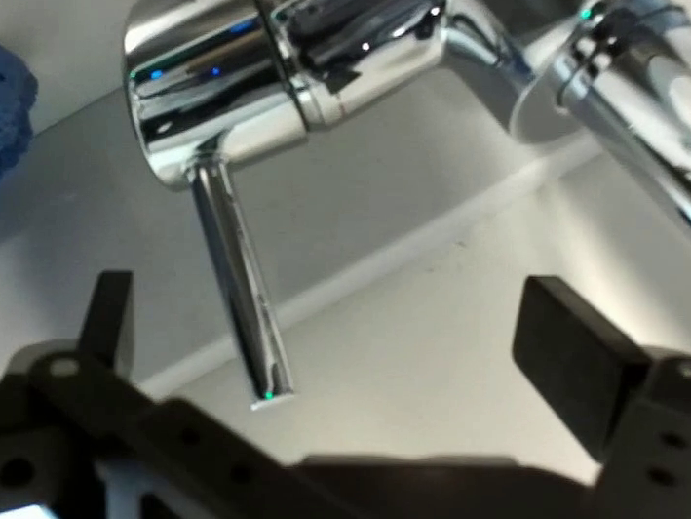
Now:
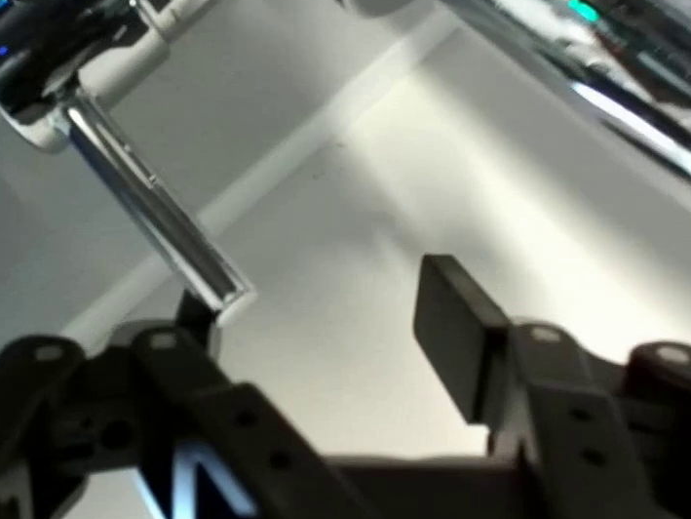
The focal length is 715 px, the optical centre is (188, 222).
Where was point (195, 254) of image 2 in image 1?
moved
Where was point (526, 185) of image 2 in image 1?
[647, 322]
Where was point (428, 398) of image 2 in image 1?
hidden
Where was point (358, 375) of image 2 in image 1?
hidden
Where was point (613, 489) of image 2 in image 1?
on the gripper
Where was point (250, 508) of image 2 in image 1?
on the gripper
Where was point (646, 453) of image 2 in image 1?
on the gripper
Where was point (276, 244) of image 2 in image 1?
[380, 326]
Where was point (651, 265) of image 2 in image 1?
out of view
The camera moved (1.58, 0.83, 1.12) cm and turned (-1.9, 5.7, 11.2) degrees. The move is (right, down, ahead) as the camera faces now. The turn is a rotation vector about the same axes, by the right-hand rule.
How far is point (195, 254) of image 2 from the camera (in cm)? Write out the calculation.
Same point in image 1: it moved, so can't triangulate
Depth ≈ 14.0 cm
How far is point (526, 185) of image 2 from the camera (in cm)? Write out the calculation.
Same point in image 1: (647, 322)
Lens distortion: small
With the camera's turn undone = (647, 322) rotated by (1.9, -5.7, -11.2) degrees = (559, 214)
Shift in x = 559 − 526 = 33 px
Pixels from centre = 559 − 188 = 371 px
Depth = (focal length × move right − pixels from centre × move ahead) ÷ shift = (715 × 1.58 − 371 × 1.12) ÷ 33 = (1129.7 − 415.52) ÷ 33 = 714.18 ÷ 33 = 21.6 cm
